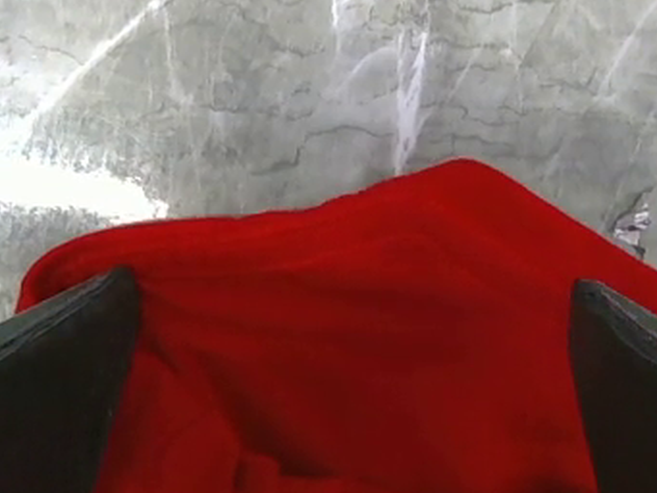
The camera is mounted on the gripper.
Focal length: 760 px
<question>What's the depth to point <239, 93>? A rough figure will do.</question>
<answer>157 mm</answer>
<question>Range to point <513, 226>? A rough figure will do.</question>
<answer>160 mm</answer>
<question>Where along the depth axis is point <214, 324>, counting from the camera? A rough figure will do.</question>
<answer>158 mm</answer>
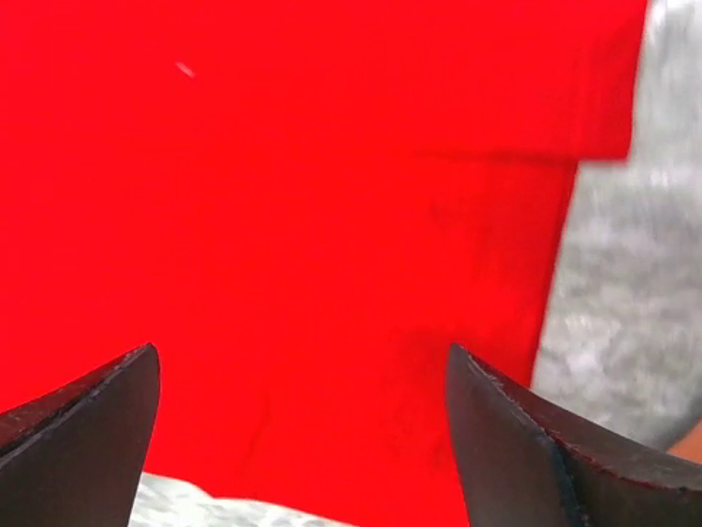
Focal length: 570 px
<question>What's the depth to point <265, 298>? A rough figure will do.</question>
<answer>273 mm</answer>
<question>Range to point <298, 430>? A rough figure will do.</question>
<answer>281 mm</answer>
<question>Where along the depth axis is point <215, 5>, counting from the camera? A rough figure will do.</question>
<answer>253 mm</answer>
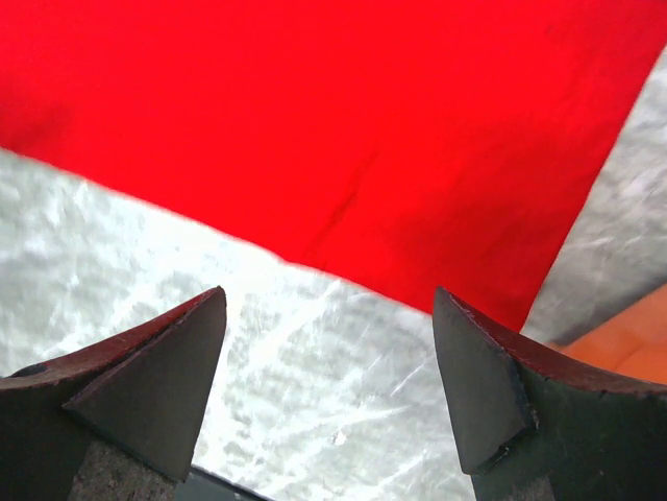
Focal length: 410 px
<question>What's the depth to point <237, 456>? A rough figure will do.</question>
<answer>290 mm</answer>
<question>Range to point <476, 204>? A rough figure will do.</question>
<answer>228 mm</answer>
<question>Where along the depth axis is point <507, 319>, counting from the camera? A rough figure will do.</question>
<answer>242 mm</answer>
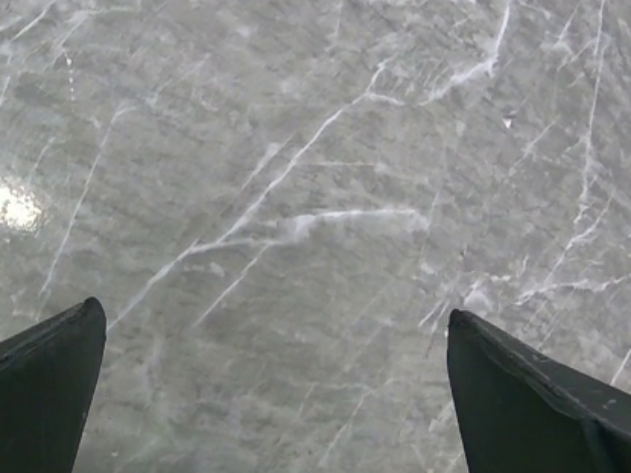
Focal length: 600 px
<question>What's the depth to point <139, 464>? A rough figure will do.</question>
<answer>272 mm</answer>
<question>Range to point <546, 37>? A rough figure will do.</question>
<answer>456 mm</answer>
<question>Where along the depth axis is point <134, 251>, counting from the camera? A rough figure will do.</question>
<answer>281 mm</answer>
